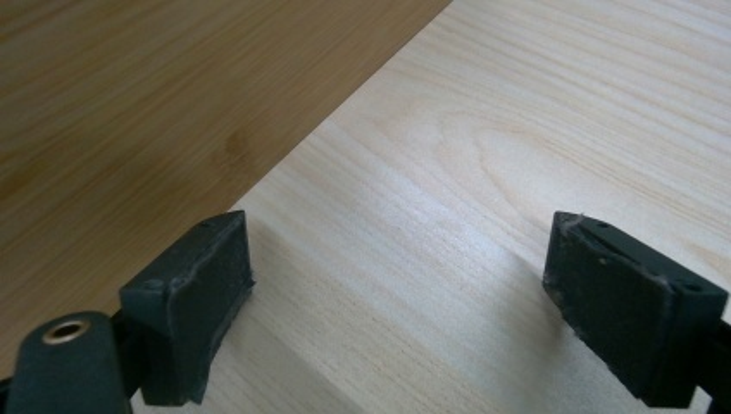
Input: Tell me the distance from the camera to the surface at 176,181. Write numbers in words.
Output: Four inches
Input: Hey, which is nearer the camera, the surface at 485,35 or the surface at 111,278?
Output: The surface at 111,278
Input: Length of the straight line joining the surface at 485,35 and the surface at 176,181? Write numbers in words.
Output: Five inches
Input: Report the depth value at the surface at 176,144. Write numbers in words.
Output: Three inches
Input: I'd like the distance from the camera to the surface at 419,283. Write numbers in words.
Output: Four inches
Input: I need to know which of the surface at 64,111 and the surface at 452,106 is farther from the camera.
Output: The surface at 452,106
